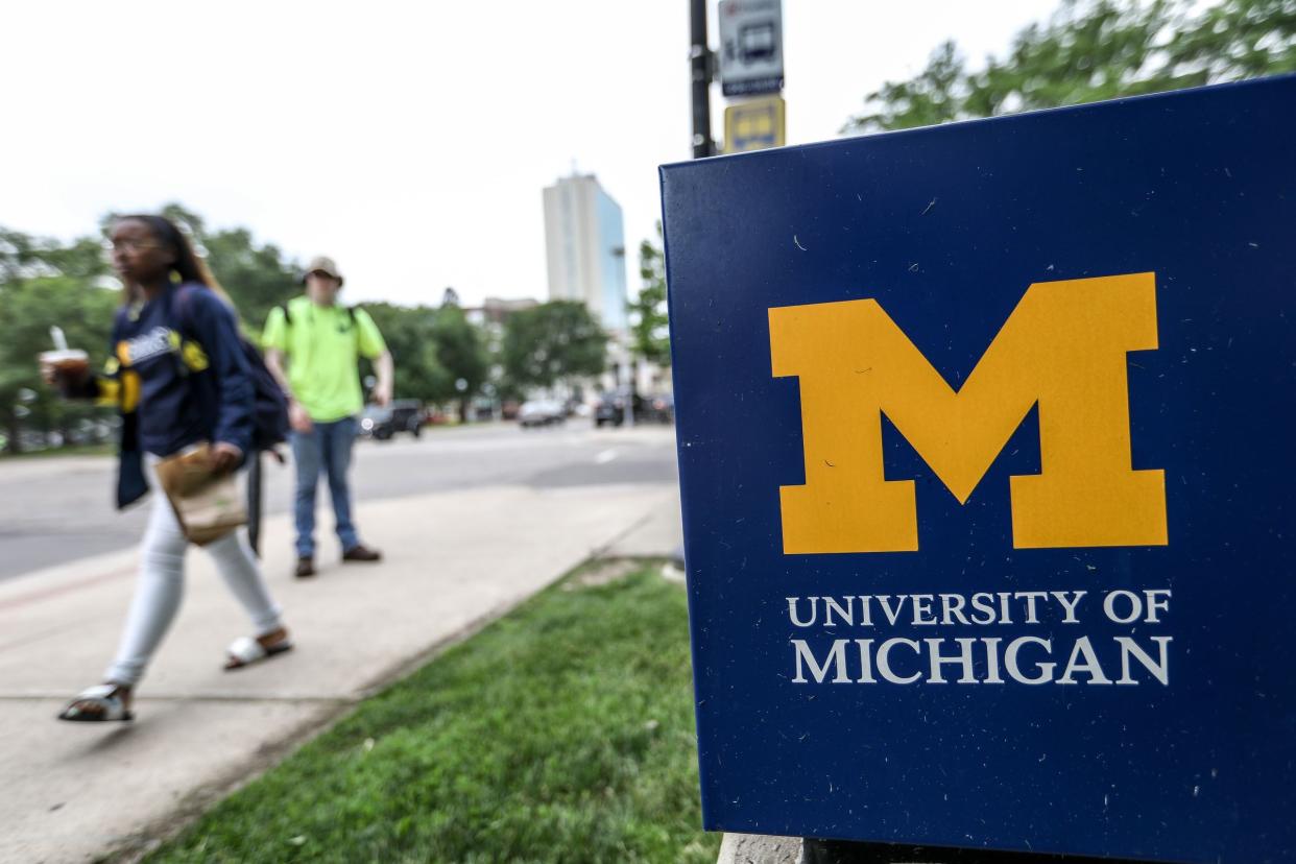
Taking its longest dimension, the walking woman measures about 5.5 ft.
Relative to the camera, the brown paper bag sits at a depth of 10.4 ft.
